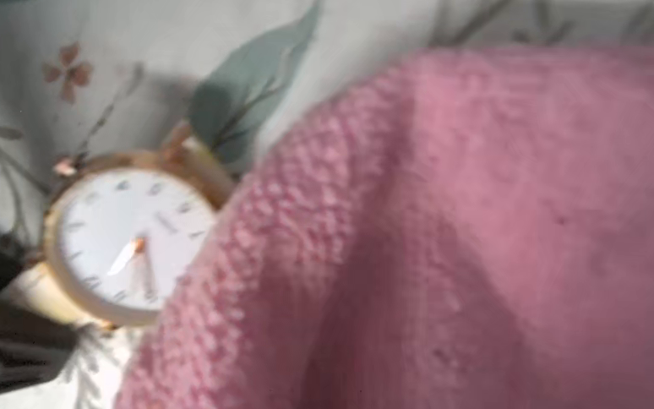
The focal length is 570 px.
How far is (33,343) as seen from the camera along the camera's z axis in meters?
0.100

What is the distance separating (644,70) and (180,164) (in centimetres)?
6.9

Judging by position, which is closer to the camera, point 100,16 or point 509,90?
point 509,90

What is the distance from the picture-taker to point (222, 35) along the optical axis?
103 millimetres

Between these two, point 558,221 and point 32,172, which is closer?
point 558,221

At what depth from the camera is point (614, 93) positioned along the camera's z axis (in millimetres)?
77

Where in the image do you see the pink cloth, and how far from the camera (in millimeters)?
(651, 321), 76 millimeters

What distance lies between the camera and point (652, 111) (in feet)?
0.249

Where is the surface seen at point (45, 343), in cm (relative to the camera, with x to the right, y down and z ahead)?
(-5.3, 2.4, 10.2)

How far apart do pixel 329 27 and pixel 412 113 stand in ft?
0.082

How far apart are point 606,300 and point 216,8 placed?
77 millimetres

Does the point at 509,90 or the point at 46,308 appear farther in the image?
the point at 46,308

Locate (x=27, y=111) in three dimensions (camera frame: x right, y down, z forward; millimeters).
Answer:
(-62, -18, 116)

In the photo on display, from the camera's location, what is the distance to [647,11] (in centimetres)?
8.6

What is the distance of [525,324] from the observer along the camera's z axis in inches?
3.13

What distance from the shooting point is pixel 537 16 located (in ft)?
0.295

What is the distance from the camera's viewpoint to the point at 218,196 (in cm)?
9.7
